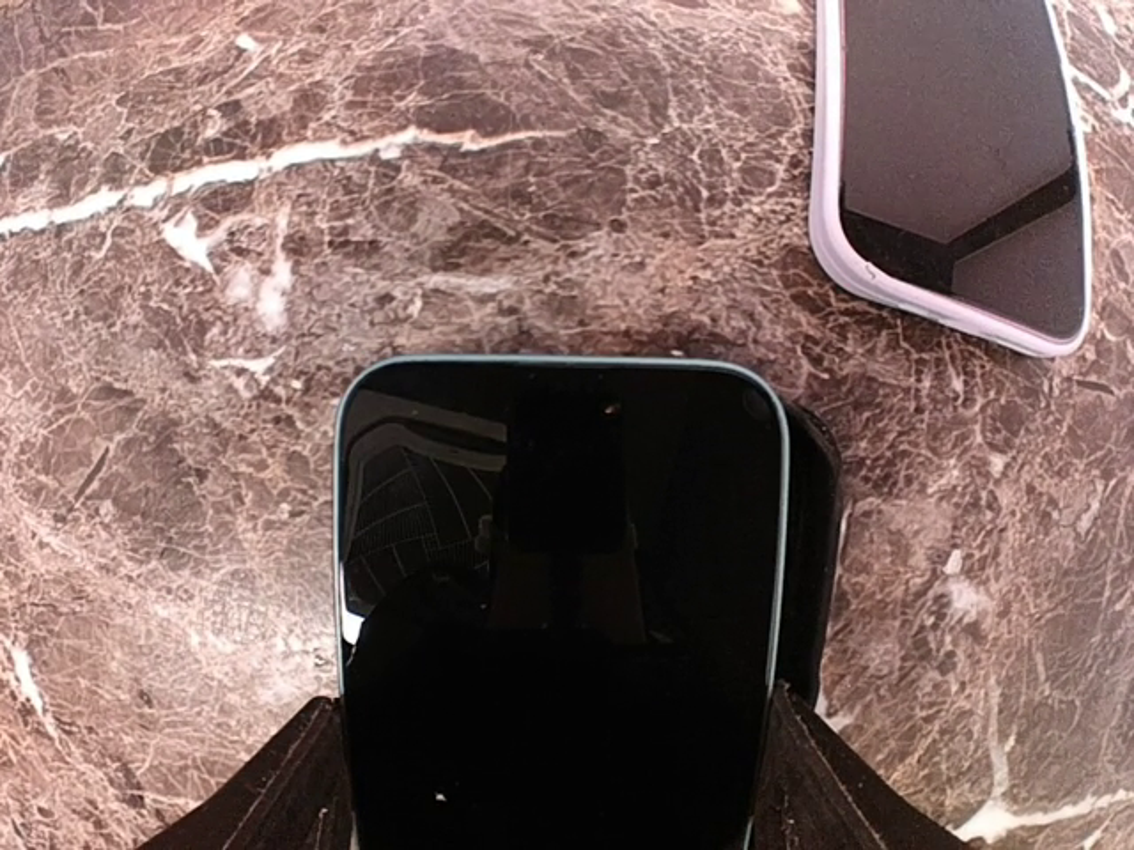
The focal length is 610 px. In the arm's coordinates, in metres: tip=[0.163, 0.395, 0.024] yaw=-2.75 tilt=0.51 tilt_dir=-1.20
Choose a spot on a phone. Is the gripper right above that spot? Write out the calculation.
Phone: at (560, 526)
Going straight down, the gripper lands at: (552, 734)
Offset right in the image ≈ 0.001 m
Offset up in the image ≈ 0.036 m
Image right, in the arm's axes = (cos(yaw), sin(yaw)) = (cos(-2.75), sin(-2.75)) = (-0.924, -0.382)
Image up, in the arm's axes = (-sin(yaw), cos(yaw)) = (0.382, -0.924)
Move = offset right · image right + offset up · image up = 0.001 · (-0.924, -0.382) + 0.036 · (0.382, -0.924) = (0.013, -0.034) m
Target = tip + move = (0.163, 0.395) + (0.013, -0.034) = (0.176, 0.361) m
Distance to move = √(0.013² + (-0.034)²) = 0.036 m
Lined up (within 0.02 m)? 0.036 ≥ 0.02, so no
